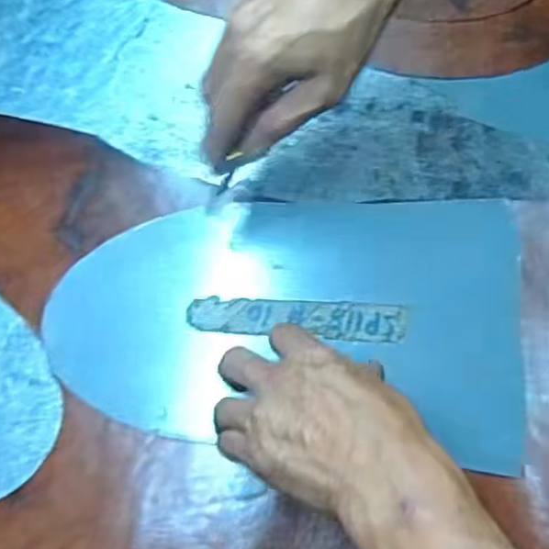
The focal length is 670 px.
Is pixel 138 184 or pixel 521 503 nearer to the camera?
pixel 521 503

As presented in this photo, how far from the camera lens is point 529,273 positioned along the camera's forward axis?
1.458 ft

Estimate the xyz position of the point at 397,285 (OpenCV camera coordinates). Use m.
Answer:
(0.083, 0.006, 0.456)

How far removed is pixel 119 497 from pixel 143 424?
45mm

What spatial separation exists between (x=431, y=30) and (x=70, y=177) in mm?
293

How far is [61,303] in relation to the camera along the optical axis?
18.38 inches

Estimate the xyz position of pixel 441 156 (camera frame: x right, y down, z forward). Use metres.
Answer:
(0.121, -0.087, 0.485)

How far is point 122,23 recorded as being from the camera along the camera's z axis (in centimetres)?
53.2

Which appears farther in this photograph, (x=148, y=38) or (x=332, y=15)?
(x=148, y=38)

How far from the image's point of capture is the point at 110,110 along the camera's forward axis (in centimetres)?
50.8

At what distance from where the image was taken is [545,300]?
436 mm

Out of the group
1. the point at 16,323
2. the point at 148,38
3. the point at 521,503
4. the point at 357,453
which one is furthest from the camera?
the point at 148,38

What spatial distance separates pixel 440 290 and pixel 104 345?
22.8 centimetres

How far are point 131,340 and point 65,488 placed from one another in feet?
0.324

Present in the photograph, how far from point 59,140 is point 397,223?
0.246m

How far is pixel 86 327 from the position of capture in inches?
18.15

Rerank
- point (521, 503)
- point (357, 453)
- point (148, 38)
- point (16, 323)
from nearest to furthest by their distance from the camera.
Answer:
point (357, 453), point (521, 503), point (16, 323), point (148, 38)

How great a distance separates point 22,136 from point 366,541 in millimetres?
347

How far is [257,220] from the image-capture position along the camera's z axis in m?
0.474

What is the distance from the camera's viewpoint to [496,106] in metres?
0.491

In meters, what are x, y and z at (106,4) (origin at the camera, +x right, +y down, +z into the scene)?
(-0.138, -0.221, 0.538)

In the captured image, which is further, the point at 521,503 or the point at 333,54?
the point at 521,503

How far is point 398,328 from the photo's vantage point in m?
0.448
